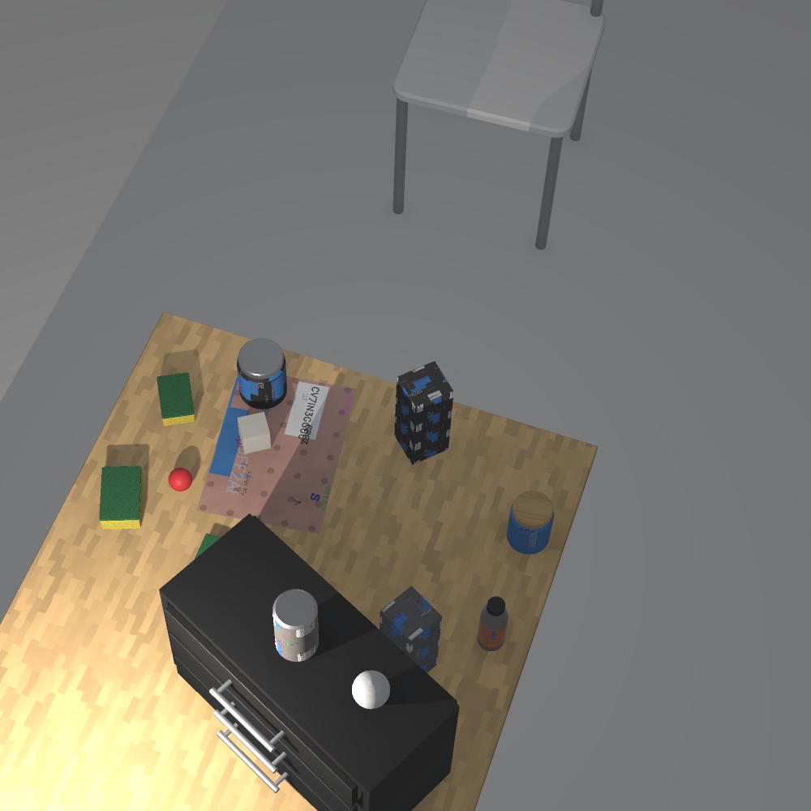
distance from the point at column 263, row 422 to the can located at column 296, row 624 (feet)? 2.2 ft.
Is the can located at column 296, row 624 in front of the jar located at column 530, row 522, as seen from the camera? Reply YES or NO. YES.
From this vantage point, how far off is the box located at column 423, row 412 (feet)? 9.9 ft.
What's the distance from my viewpoint to the ball located at column 371, row 689 (feet)? 8.4 ft.
Need the farther of the point at column 218, row 559 and the point at column 185, row 379 from the camera. The point at column 185, row 379.
State how much farther from the camera the point at column 187, row 409 is than the point at column 375, row 775. Use feet. 2.0 ft.
Tell me if the point at column 263, row 422 is nearer to the camera than 5.4 ft. Reply YES or NO. NO.
Along the viewing direction, how far away is the point at column 301, row 350 (feet)? 14.0 ft.
